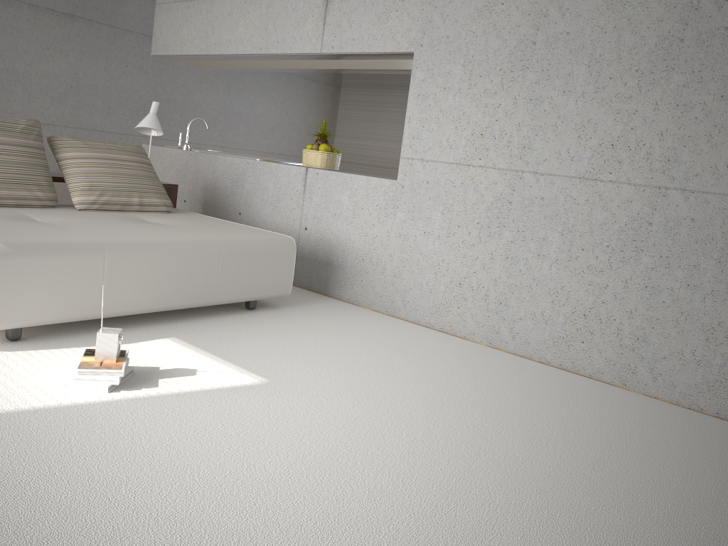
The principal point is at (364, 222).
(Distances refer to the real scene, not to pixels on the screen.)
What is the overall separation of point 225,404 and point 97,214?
2.25 metres

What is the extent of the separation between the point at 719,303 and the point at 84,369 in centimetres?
318

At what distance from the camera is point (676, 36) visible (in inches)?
139

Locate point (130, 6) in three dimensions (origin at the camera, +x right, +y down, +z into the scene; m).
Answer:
(-2.76, -2.55, 7.42)

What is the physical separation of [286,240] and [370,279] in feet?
2.61

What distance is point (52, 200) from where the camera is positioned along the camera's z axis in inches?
172

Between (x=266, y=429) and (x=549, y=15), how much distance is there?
9.95 ft

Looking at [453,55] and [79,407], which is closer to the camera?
[79,407]

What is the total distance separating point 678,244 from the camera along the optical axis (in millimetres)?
3505

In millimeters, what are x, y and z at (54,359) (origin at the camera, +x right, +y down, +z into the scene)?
(-1467, 647, 2977)

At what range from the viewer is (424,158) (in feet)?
15.0

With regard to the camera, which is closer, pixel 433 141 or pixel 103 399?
pixel 103 399

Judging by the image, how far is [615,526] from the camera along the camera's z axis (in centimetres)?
212

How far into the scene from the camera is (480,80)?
4.28 m

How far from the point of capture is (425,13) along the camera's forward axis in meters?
4.57

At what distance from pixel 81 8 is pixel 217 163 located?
268 cm

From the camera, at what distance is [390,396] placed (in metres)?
3.06

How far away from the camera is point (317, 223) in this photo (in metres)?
5.21

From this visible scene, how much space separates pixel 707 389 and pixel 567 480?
58.1 inches

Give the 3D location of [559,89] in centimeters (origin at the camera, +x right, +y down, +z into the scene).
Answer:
(122, -83, 394)

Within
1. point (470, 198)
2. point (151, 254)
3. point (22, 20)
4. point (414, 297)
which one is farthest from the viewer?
point (22, 20)

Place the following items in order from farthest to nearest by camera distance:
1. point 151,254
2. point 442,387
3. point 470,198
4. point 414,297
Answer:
point 414,297
point 470,198
point 151,254
point 442,387

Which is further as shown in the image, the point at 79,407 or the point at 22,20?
the point at 22,20
